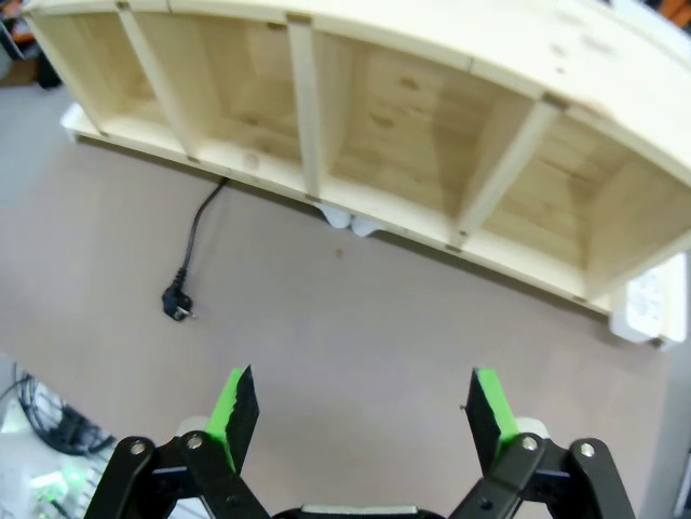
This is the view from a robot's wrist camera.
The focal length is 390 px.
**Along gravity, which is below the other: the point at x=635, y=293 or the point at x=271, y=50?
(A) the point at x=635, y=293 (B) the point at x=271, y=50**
A

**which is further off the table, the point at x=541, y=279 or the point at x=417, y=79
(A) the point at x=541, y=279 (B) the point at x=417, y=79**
B

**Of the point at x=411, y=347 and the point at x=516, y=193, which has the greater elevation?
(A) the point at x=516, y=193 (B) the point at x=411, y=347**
A

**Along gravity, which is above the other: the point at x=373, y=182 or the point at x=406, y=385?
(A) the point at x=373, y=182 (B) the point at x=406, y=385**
A

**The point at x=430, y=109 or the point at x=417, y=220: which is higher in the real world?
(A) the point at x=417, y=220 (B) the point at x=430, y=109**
B

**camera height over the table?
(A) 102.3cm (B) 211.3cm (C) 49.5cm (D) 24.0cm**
C

